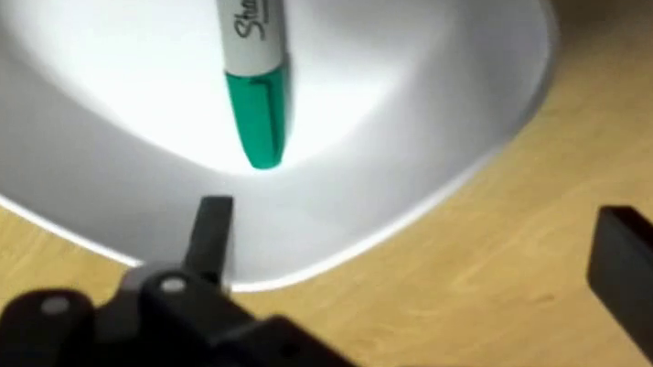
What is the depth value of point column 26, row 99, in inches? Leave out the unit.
9.6

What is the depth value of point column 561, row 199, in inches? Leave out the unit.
13.0

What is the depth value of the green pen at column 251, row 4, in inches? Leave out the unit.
9.1

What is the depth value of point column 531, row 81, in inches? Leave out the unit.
7.8

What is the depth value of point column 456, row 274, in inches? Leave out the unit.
14.5

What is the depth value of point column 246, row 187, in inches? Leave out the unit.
11.3

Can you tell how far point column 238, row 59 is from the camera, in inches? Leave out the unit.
9.7

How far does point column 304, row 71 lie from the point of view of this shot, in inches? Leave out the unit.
10.3

